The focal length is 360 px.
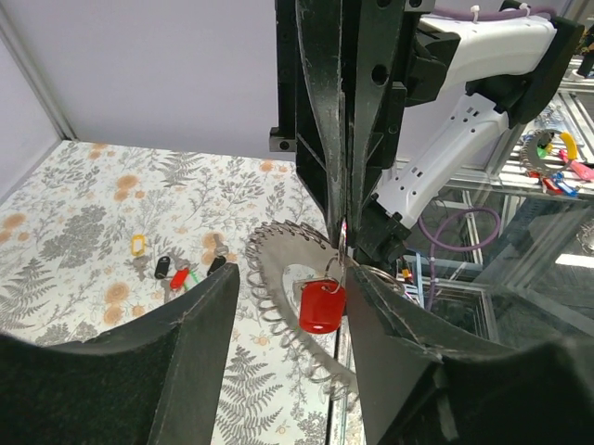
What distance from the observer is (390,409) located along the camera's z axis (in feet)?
0.260

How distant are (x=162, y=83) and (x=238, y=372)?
0.616 metres

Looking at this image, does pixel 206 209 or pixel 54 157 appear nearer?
pixel 206 209

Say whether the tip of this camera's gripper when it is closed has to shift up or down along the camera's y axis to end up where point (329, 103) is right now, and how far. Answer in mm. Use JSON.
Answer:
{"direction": "up", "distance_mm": 76}

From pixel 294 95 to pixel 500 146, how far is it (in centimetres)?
70.4

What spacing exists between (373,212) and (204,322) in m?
0.442

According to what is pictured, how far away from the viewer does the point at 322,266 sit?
172mm

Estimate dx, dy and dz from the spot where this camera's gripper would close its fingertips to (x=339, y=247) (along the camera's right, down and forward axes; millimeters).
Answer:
(21, -10, 11)

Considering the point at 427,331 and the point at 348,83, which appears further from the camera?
the point at 348,83

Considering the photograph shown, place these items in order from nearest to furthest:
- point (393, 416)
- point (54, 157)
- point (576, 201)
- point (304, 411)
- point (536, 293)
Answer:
1. point (393, 416)
2. point (304, 411)
3. point (536, 293)
4. point (576, 201)
5. point (54, 157)

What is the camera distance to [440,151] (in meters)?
0.485

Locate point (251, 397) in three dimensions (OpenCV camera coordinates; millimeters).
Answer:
(-65, 233, 492)

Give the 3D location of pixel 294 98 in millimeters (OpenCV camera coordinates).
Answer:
(-3, -72, 202)

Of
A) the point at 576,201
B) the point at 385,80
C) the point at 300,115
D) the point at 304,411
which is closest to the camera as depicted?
the point at 385,80

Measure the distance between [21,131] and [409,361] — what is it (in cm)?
100.0

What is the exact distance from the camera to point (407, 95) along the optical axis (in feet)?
0.951

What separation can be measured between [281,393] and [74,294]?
1.255 ft

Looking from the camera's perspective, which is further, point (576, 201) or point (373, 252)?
point (576, 201)

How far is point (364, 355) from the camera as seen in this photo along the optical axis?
0.361 ft

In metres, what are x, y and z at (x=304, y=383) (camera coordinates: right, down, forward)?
(0.008, 0.218, 0.504)

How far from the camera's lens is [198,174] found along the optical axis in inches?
31.02

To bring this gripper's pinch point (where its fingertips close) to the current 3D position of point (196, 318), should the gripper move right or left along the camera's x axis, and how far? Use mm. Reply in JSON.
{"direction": "left", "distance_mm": 22}

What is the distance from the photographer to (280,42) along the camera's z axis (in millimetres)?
184

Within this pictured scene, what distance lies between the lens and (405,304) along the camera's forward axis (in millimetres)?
98

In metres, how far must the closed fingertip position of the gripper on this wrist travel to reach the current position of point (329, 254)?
0.027

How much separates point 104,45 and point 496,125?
0.745m

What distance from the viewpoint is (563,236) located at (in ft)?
2.275
